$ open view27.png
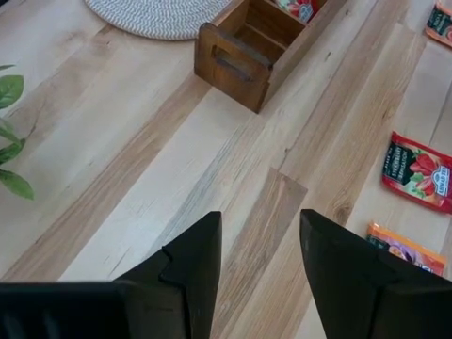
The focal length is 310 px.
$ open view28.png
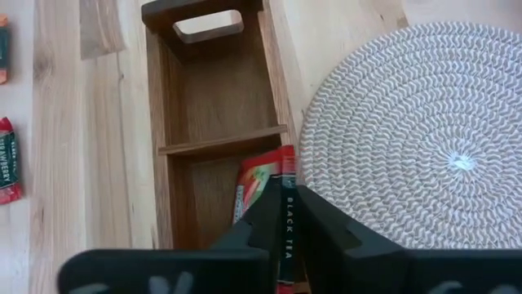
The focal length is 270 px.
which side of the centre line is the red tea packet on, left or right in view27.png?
Right.

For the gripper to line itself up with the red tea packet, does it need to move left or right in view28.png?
Left.

